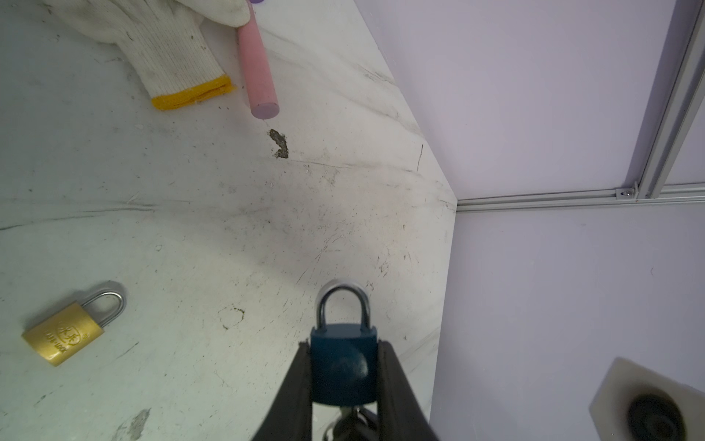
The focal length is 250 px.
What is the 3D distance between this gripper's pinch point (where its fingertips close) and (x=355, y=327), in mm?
12

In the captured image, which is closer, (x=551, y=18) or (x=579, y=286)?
(x=551, y=18)

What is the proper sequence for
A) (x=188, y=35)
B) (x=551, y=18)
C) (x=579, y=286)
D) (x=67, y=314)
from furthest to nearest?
(x=579, y=286)
(x=551, y=18)
(x=188, y=35)
(x=67, y=314)

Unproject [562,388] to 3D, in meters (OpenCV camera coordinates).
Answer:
(0.447, 0.330, 0.511)

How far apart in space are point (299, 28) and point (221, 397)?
1.230 feet

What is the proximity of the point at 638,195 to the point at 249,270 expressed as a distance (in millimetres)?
794

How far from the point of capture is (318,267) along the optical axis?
312 millimetres

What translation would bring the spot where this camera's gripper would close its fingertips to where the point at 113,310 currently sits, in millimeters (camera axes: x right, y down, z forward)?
(-157, 8, 74)

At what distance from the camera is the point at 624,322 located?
498mm

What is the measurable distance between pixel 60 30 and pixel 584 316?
0.850 metres

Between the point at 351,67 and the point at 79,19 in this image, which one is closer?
the point at 79,19

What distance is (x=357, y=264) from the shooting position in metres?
0.374

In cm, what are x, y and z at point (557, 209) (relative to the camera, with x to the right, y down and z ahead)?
(55.4, -1.8, 64.7)

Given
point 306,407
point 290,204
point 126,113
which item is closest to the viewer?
point 306,407

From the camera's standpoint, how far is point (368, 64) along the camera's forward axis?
0.408 metres

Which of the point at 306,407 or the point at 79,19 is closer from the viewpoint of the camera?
the point at 306,407

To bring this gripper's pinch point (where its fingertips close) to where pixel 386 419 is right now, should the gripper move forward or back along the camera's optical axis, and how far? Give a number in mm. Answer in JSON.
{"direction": "back", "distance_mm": 33}

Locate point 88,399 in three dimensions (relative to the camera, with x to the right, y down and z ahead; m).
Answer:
(-0.165, 0.109, 0.158)

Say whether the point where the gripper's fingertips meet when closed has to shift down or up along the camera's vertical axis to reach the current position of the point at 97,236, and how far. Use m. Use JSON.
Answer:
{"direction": "up", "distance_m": 0.039}

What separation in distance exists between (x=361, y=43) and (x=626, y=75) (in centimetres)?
41.3

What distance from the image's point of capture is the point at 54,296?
148 mm

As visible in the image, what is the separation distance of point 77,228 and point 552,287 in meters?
0.804

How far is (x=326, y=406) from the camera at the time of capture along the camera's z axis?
0.214ft

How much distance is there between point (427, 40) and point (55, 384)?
557 mm

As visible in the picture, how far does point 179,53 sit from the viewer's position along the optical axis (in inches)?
7.65

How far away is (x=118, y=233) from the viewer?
171mm

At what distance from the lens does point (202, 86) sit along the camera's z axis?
0.672ft
